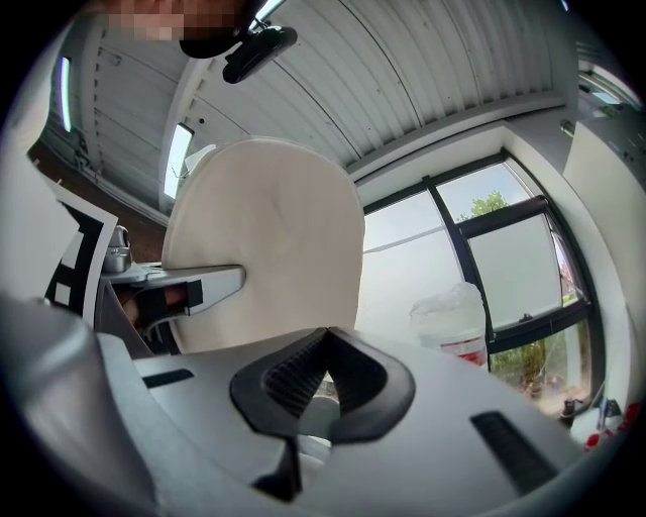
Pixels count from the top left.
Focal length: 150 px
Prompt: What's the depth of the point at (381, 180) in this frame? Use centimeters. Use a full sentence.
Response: The z-distance from the camera to the point at (381, 180) is 141.2 centimeters.

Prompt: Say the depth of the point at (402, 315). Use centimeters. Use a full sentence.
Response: The point at (402, 315) appears at a camera distance of 107.3 centimeters.

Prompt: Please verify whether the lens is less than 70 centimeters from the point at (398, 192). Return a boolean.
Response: False

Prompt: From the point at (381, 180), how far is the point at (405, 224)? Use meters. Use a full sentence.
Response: The estimated distance from the point at (405, 224) to the point at (381, 180) is 0.512 meters.

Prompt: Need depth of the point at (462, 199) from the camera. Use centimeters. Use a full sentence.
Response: The estimated depth of the point at (462, 199) from the camera is 106.4 centimeters.

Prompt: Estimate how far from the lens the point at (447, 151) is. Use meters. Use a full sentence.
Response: Looking through the camera, the point at (447, 151) is about 1.013 meters away.

